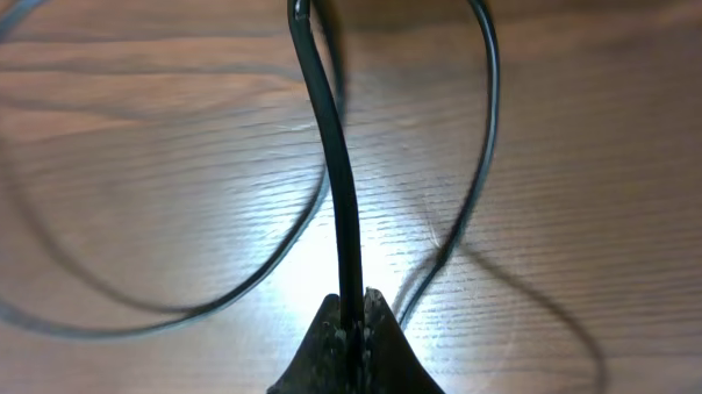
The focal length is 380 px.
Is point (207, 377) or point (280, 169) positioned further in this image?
point (207, 377)

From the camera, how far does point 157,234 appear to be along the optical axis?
0.632ft

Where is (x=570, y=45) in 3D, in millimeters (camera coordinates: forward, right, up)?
(153, 89, 62)

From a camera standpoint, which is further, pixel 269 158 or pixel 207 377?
pixel 207 377

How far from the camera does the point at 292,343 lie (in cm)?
21.5

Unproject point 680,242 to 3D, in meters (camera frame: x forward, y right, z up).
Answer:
(0.183, 0.158, -0.022)

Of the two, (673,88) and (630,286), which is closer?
(673,88)

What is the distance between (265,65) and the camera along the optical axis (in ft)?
0.527

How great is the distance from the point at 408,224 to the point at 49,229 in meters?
0.187

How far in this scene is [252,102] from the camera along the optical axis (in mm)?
167

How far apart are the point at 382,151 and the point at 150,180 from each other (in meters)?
0.114

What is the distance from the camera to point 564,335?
20.5cm

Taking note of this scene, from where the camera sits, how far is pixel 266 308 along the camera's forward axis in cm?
20.7

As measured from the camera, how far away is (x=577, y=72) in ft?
0.515

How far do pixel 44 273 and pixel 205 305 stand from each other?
3.58 inches

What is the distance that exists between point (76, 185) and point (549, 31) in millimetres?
228

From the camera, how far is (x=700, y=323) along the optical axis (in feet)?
0.652

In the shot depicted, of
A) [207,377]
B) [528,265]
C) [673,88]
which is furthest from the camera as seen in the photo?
[207,377]

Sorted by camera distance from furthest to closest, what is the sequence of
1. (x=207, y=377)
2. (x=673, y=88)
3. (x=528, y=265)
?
(x=207, y=377)
(x=528, y=265)
(x=673, y=88)

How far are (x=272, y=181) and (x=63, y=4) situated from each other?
115 millimetres

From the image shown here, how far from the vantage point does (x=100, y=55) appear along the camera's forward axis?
0.161 metres

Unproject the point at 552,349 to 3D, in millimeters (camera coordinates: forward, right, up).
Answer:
(209, 111, -84)

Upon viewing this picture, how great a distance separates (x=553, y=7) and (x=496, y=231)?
0.325ft
